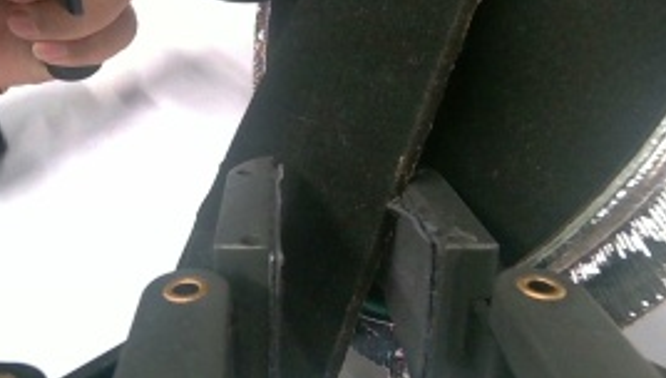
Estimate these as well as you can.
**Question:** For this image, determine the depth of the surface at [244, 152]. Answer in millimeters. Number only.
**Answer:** 128

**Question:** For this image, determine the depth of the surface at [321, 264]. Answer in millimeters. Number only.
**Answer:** 95

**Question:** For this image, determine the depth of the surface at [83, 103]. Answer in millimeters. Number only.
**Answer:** 268

